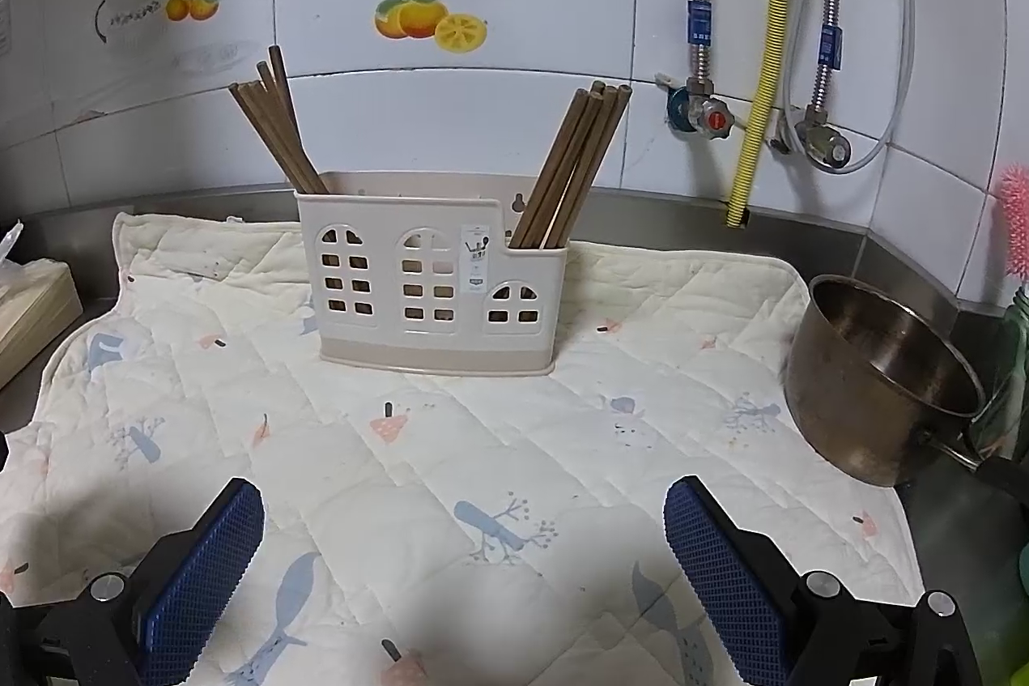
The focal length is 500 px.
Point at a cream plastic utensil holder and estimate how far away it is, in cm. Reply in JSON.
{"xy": [414, 272], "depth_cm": 34.7}
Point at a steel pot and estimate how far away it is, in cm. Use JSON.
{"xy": [882, 397], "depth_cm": 23.7}
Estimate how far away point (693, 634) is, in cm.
20.3
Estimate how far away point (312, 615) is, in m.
0.219
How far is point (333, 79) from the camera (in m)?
0.408
